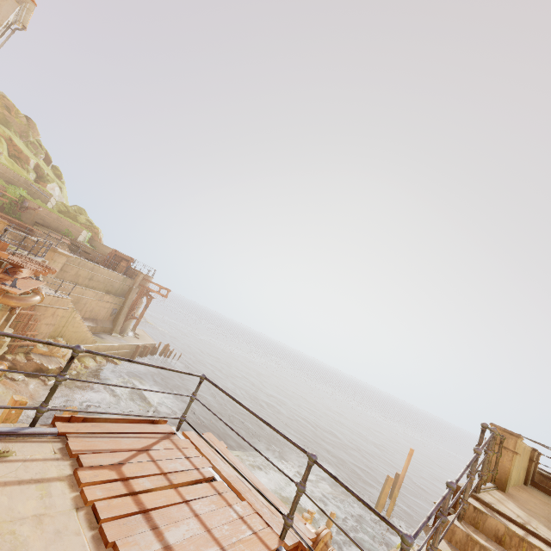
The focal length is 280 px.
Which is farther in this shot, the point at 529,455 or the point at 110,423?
the point at 529,455

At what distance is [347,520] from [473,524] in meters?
20.8

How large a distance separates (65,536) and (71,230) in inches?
1254

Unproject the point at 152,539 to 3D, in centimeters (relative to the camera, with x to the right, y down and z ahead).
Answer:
(-108, 232, 242)

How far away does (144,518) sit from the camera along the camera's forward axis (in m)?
2.58

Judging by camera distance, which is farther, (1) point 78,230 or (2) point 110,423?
(1) point 78,230

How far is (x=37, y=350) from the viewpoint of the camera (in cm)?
1716

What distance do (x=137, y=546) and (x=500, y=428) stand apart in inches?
286

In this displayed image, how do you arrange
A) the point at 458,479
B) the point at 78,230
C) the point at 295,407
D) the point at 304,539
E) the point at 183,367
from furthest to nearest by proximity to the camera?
the point at 295,407
the point at 183,367
the point at 78,230
the point at 458,479
the point at 304,539

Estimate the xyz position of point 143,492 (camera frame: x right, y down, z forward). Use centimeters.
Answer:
(-141, 231, 293)

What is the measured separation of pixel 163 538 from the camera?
247cm

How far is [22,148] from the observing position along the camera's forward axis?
29.8m

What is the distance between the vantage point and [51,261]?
727 inches

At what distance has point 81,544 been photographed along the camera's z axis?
216 cm

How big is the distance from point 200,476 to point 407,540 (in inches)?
96.9

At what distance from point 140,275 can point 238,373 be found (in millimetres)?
32141

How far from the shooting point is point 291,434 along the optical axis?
3216 cm

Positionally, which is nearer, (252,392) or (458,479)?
(458,479)

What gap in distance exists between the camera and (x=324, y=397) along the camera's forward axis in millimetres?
78312

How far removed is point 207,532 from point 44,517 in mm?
1448

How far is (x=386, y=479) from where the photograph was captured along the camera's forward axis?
20.5m

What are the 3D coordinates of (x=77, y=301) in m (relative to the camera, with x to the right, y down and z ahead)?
(-16.41, 2.17, 22.78)

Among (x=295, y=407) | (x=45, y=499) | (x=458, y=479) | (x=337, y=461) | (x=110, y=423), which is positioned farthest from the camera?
(x=295, y=407)
